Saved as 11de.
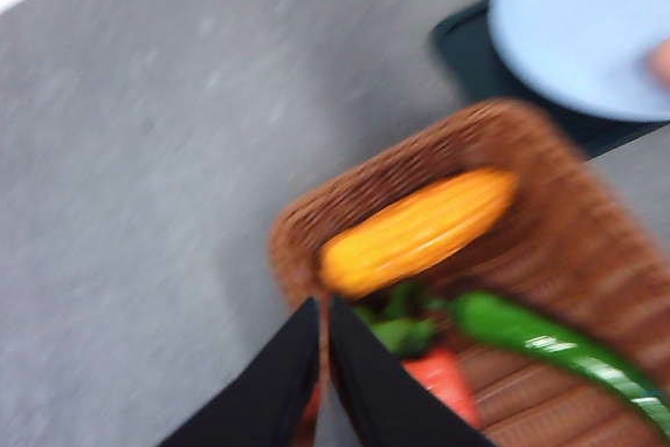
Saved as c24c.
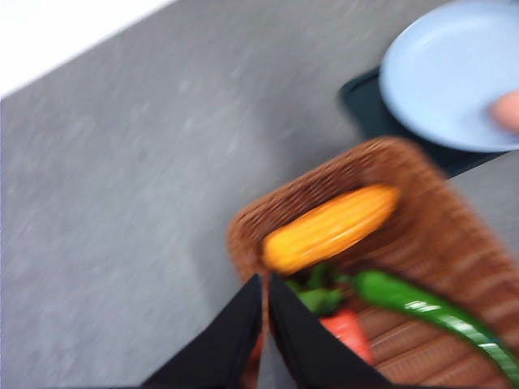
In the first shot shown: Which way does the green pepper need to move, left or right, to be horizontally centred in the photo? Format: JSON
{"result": "left"}
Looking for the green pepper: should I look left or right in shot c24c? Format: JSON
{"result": "right"}
